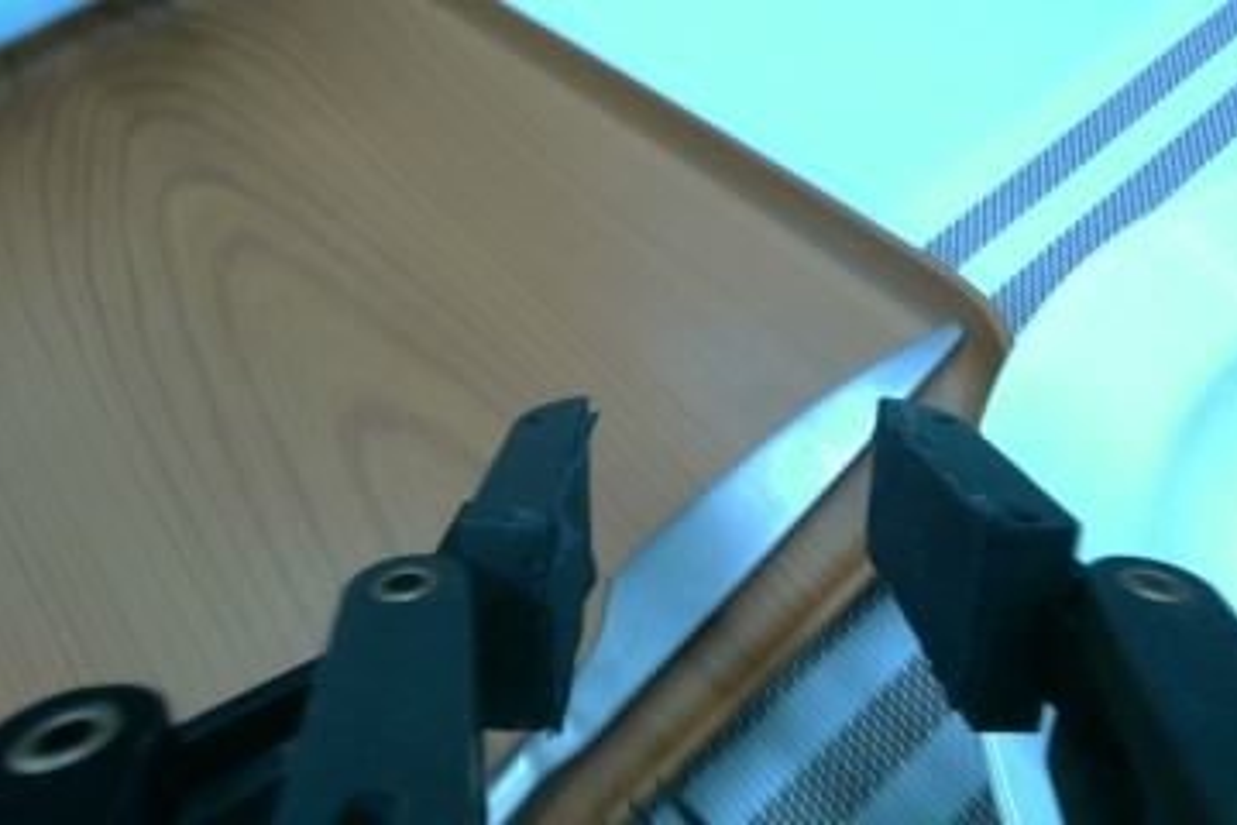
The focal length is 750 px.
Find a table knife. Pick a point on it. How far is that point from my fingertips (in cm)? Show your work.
Where the fingertips would meet: at (727, 455), depth ~ 11.2 cm
Table knife: at (712, 541), depth ~ 15.2 cm
Ahead = object depth - fingertip depth = 15.2 - 11.2 = 4.0 cm
Right of the fingertips ~ 0.0 cm
Down from the fingertips ~ 2.0 cm
Straight-line distance = sqrt(ahead**2 + right**2 + down**2) = sqrt(4.0**2 + 0.0**2 + 2.0**2) = 4.5 cm
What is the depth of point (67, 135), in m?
0.274
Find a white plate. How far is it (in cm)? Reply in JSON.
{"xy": [1194, 403], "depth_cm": 13.1}
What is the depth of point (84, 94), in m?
0.288
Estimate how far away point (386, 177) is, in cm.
23.6
